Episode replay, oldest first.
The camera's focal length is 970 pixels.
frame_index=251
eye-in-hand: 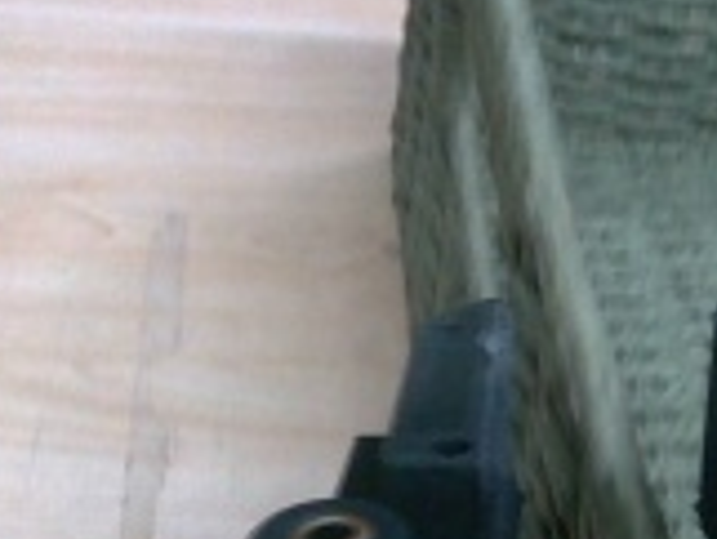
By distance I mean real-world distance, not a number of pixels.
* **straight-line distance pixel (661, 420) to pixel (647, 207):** 0.082 m
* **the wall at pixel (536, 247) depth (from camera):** 0.120 m
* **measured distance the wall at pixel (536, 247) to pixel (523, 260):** 0.010 m
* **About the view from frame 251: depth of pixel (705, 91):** 0.303 m
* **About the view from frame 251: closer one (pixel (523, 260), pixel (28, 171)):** pixel (523, 260)
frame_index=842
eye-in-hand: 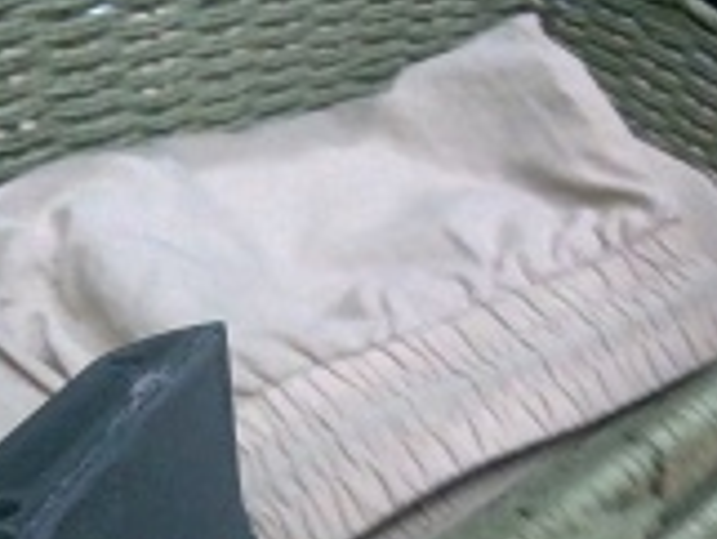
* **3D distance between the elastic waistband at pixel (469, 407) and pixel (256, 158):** 0.151 m
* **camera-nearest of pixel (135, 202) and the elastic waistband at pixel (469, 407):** the elastic waistband at pixel (469, 407)
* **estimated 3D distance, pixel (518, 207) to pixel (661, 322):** 0.071 m
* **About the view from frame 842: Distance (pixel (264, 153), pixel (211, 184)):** 0.031 m
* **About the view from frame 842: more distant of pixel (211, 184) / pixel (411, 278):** pixel (211, 184)
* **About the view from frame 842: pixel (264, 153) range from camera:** 0.378 m
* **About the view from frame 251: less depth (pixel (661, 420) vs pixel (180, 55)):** pixel (661, 420)
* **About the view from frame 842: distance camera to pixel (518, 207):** 0.341 m
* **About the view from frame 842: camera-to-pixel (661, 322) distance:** 0.296 m
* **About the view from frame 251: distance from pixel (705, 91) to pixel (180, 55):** 0.179 m
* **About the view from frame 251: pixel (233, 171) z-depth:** 0.312 m
